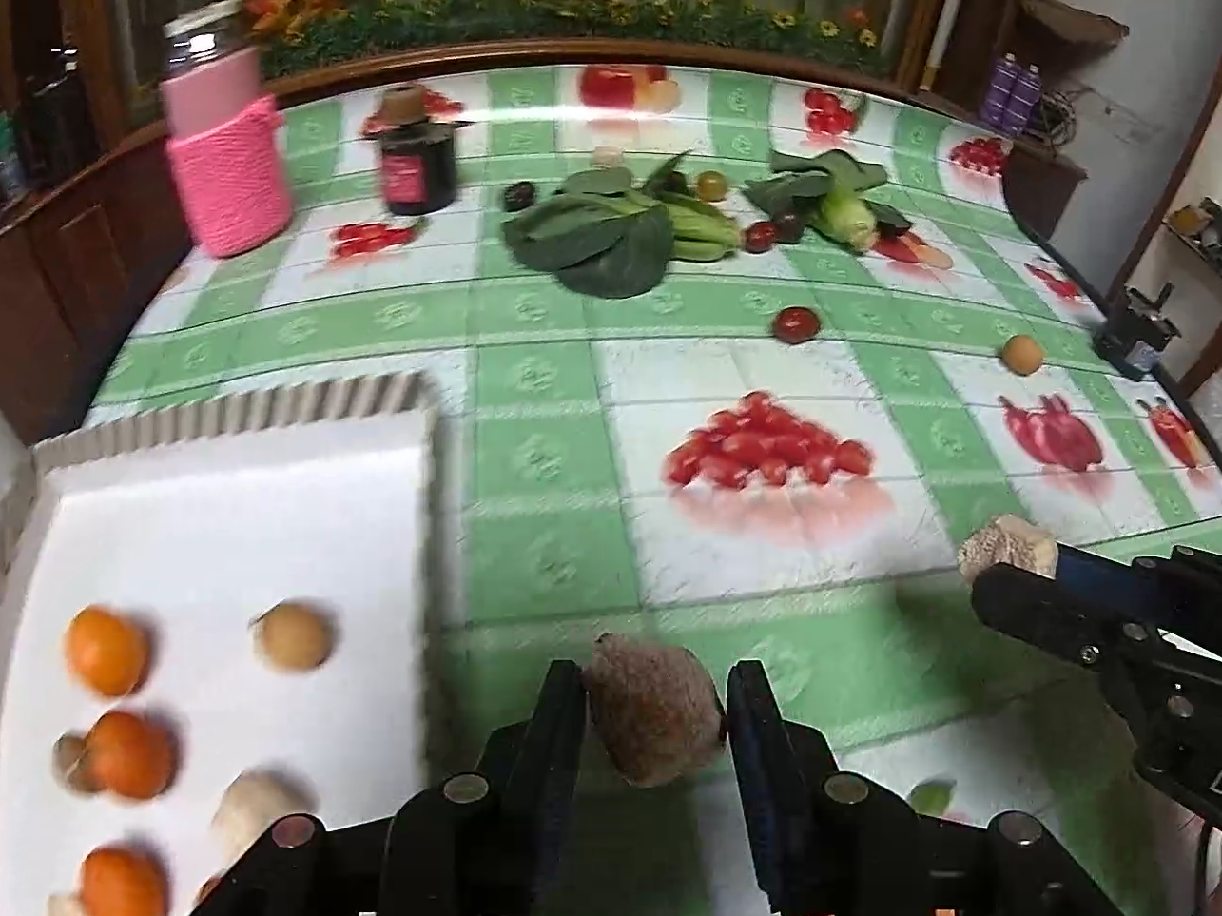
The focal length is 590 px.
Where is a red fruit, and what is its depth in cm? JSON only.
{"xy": [798, 324], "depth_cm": 27.8}
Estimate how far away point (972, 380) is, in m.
0.30
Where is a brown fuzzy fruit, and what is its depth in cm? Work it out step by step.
Pixel: (652, 717)
Endpoints: (636, 636), (673, 781)
Size in the image = sqrt((673 - 636)^2 + (781 - 636)^2) = 150 px
Actual size ≈ 3.0 cm
Depth = focal length * actual size / size in the image = 590 * 3.0 / 150 = 11.8 cm
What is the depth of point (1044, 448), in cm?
27.8
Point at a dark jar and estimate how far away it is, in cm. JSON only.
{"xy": [417, 161], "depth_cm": 30.3}
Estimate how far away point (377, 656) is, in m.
0.17
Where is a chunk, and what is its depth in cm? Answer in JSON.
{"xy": [1007, 546], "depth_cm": 14.1}
